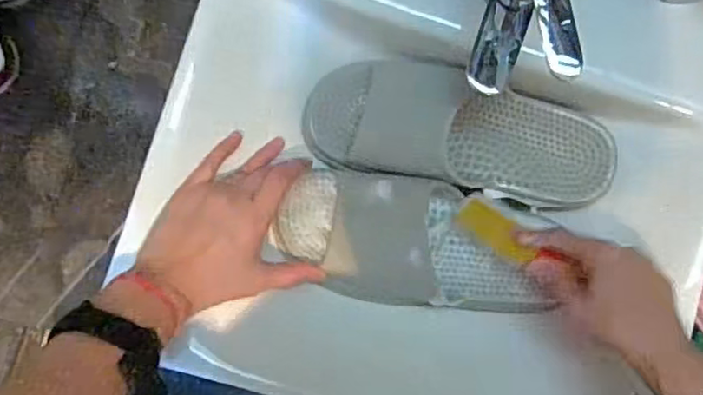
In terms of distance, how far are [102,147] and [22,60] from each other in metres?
0.106

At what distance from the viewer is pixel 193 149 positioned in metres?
0.526

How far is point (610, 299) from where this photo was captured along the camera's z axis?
0.424m

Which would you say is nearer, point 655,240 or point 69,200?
point 655,240

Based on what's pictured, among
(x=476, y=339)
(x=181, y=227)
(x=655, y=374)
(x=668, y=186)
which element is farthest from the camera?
(x=476, y=339)

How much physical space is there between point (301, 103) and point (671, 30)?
32.0cm

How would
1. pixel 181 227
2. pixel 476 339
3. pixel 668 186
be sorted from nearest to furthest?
pixel 181 227 < pixel 668 186 < pixel 476 339

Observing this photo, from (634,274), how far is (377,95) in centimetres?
25.2

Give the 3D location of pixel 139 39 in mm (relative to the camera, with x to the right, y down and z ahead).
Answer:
(-203, -153, 636)

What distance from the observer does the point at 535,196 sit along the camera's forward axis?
0.536 m

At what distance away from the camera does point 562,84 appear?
0.540m

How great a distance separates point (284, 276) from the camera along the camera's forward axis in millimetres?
500

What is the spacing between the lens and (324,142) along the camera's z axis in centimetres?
54.3

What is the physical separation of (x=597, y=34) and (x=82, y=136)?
47.9 centimetres

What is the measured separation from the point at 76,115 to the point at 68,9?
10.2cm

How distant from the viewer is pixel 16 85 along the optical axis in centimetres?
61.5

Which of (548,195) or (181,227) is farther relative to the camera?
(548,195)

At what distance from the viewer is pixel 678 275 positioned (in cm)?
50.2

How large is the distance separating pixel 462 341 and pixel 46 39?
1.575 feet

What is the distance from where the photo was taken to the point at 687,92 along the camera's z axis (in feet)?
1.674

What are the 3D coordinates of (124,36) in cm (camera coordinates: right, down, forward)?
(-21.7, -15.6, 63.5)

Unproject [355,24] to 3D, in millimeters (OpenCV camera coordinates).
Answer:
(4, -145, 533)

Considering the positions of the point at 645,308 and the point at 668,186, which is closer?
the point at 645,308
